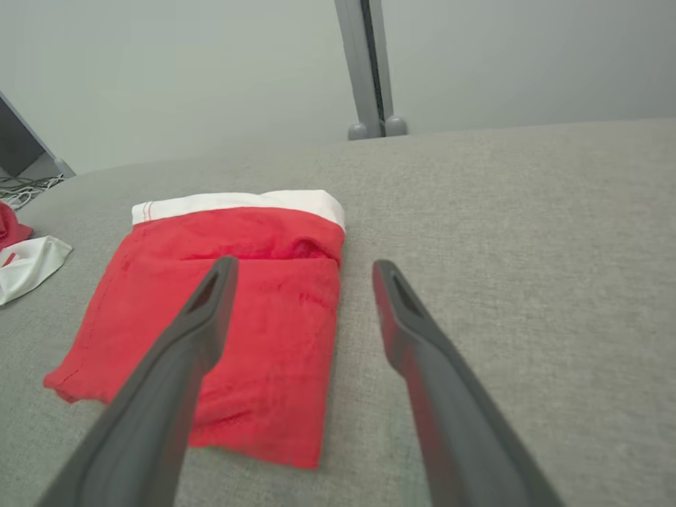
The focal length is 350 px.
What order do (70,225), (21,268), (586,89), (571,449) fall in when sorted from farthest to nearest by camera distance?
(586,89), (70,225), (21,268), (571,449)

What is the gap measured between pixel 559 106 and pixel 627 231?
45.0cm

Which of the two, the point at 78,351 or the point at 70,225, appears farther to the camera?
the point at 70,225

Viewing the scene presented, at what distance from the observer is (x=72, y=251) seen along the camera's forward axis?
1.087 ft

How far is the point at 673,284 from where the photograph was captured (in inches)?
6.97

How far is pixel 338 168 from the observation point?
330 millimetres

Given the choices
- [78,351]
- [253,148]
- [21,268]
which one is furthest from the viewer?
[253,148]

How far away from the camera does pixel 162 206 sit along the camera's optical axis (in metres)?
0.246

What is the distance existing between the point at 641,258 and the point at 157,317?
262mm

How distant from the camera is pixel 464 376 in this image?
0.073 metres

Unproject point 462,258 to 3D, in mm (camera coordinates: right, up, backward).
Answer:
(75, -3, -214)

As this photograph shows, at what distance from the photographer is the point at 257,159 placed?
0.392 m

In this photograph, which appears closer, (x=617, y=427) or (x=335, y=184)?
(x=617, y=427)

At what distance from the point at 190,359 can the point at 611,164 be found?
0.303 meters

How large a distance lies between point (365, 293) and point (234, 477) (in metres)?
0.116

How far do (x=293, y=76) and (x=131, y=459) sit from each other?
66.6 cm

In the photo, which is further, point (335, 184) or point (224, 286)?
point (335, 184)

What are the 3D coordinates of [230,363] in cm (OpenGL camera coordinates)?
(-4.9, -5.0, -15.4)

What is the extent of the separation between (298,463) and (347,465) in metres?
0.027

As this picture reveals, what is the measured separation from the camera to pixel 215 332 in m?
0.082

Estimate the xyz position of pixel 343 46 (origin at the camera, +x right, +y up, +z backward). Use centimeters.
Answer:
(0.8, 33.8, -55.9)

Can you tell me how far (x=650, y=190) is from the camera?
22.7 cm

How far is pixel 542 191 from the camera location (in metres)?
0.245
